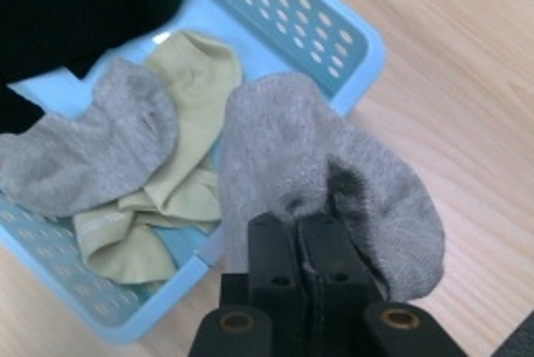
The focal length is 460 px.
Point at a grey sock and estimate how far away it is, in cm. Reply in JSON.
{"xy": [76, 163], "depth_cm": 30.8}
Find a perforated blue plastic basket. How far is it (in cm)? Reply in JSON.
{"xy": [288, 28], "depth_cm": 28.3}
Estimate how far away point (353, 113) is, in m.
0.307
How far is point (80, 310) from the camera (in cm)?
23.1
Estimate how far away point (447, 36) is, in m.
0.304
